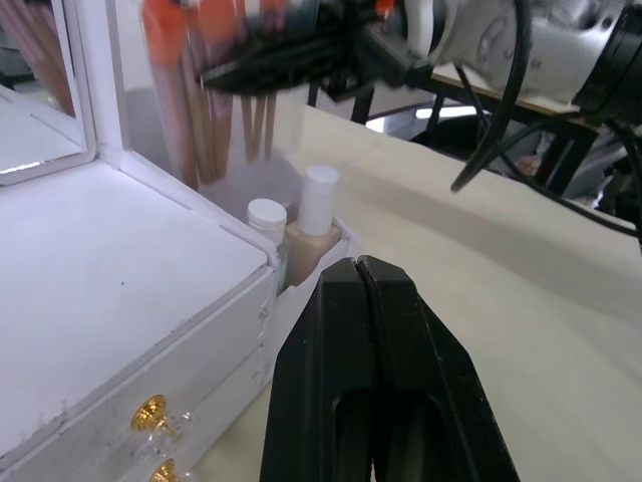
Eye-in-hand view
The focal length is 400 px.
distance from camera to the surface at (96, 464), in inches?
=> About 5.1 inches
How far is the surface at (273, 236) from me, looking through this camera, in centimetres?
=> About 22.2 centimetres
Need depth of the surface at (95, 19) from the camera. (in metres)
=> About 0.181 metres
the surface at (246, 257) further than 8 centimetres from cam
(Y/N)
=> Y
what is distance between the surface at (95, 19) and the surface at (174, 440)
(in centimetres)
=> About 19.1 centimetres
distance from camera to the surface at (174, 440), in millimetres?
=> About 168 millimetres
